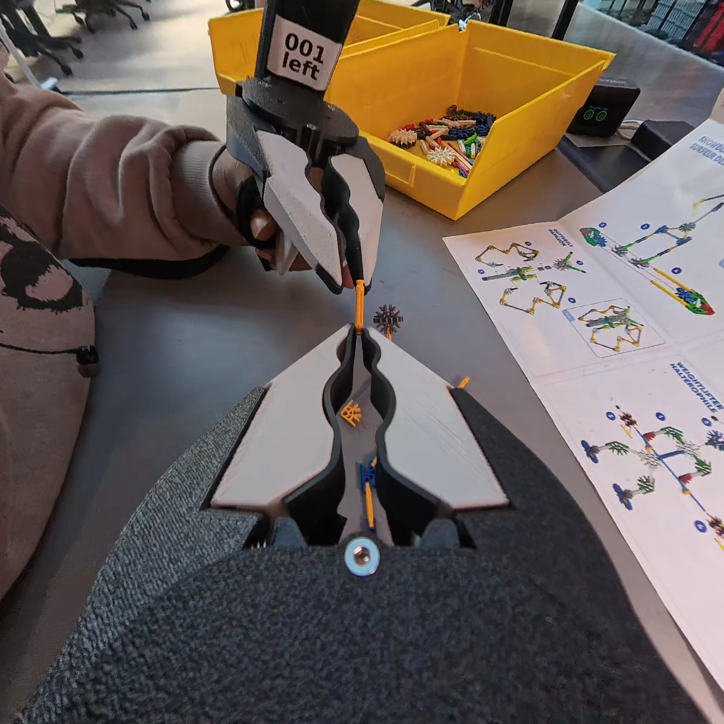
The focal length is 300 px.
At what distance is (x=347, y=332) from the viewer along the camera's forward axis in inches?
4.96

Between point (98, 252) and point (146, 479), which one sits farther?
point (98, 252)

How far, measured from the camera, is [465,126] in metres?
0.471

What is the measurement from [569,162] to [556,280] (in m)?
0.263

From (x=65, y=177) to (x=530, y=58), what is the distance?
57.3cm

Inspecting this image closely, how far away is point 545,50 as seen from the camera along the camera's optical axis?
406mm

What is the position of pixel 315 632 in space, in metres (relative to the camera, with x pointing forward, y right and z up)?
(0.043, -0.007, -0.039)

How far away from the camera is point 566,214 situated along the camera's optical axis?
0.369 m

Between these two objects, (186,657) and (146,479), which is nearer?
(186,657)

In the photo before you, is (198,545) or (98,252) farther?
(98,252)

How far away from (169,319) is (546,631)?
309mm

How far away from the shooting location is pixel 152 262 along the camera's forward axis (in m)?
0.287

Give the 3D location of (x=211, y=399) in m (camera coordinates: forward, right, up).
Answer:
(0.229, -0.114, -0.028)

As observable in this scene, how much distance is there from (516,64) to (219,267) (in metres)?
0.505

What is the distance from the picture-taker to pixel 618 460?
21.2 centimetres

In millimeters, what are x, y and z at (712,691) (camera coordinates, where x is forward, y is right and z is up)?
(151, 175, -164)

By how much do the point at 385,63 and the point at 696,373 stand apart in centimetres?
47.8

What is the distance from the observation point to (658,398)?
0.779ft

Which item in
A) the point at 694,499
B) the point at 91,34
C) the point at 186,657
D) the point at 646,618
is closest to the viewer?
the point at 186,657

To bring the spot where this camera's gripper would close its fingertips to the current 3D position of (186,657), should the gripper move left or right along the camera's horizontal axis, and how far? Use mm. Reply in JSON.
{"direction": "left", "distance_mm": 24}

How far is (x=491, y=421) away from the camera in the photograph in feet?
0.280

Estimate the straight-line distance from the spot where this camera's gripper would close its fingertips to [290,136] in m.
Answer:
0.129

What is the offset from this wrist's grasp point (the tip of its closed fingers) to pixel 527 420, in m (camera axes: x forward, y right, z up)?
(0.074, 0.123, -0.058)

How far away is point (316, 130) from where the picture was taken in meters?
0.180

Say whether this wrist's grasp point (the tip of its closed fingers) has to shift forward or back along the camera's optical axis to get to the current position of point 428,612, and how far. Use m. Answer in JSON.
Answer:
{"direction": "back", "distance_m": 0.107}

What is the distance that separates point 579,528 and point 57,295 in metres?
0.315

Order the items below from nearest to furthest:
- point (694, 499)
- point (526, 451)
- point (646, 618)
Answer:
point (526, 451), point (646, 618), point (694, 499)
